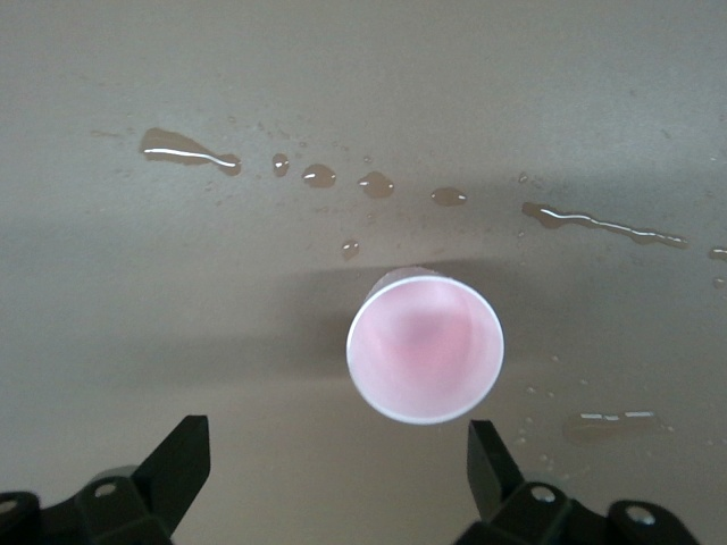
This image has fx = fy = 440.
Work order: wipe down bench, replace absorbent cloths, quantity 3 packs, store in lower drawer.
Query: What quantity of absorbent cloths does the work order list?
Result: 3 packs
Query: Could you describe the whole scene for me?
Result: A cup with a white rim and a pink interior sits near the middle of a plain greyish surface. Drops and streaks of clear liquid are scattered around it, mostly above and to the right. Two black gripper fingers reach in from the bottom corners.
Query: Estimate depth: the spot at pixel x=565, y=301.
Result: Looks like 0.297 m.
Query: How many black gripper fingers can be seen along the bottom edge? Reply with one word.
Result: Two
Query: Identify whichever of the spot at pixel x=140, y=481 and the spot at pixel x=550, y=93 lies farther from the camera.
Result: I think the spot at pixel x=550, y=93.
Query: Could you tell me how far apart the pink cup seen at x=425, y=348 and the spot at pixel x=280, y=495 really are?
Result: Around 0.161 m, point to point.
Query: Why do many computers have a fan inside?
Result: A fan moves air through the computer to carry heat away from its parts.
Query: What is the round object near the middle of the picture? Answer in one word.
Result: Cup
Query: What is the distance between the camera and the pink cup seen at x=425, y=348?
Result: Maybe 0.292 m.
